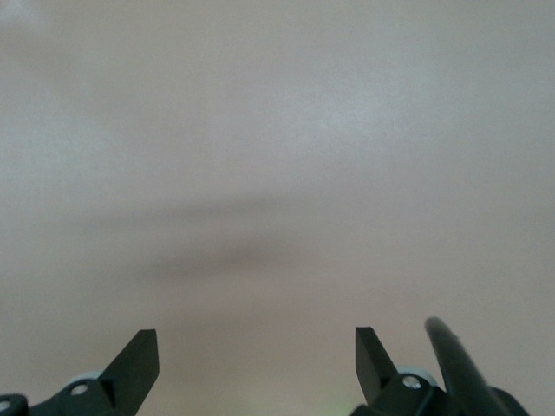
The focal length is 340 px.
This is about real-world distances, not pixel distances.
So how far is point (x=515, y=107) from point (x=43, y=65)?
82.6 centimeters.
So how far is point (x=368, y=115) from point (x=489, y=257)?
34.7 centimeters.
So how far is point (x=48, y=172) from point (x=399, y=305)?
70.3 centimeters.
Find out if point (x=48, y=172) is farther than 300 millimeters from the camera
Yep.
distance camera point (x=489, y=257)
61.6 centimeters.
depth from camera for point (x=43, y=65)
58.5 centimeters.
